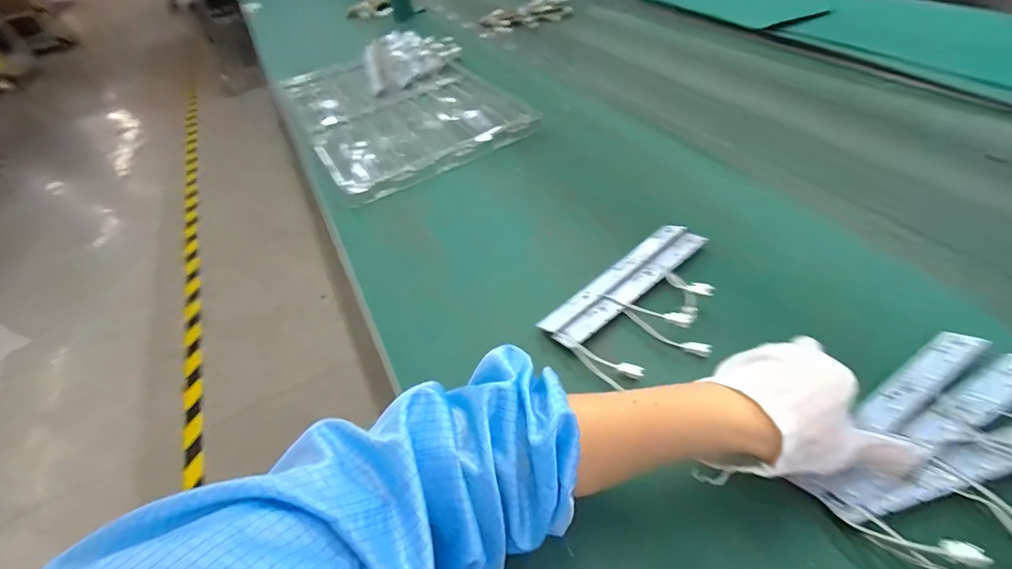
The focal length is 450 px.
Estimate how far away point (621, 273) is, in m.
0.45
